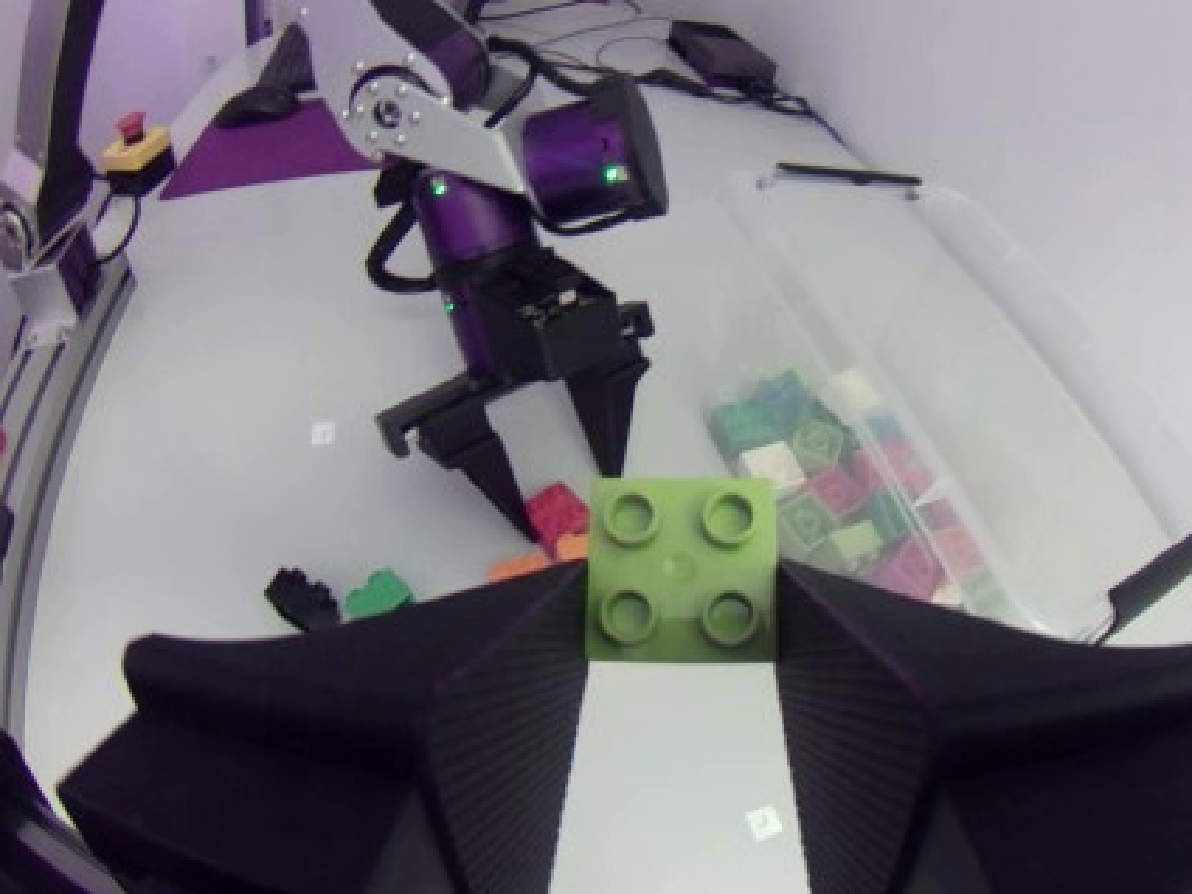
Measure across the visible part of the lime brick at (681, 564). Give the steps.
Actual span ≈ 2.9 cm
Opposite edges: (681, 479), (681, 662)
Span in the image = 662 − 479 = 183 px
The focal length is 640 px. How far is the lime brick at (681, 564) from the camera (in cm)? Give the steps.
Depth = focal length × actual span / span in the image = 640 × 2.9 / 183 = 10.1 cm
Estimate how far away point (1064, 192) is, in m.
0.565
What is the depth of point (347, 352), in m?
0.417
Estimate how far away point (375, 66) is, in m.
0.234
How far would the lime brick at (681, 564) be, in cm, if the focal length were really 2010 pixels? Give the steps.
Depth = focal length × actual span / span in the image = 2010 × 2.9 / 183 = 31.9 cm
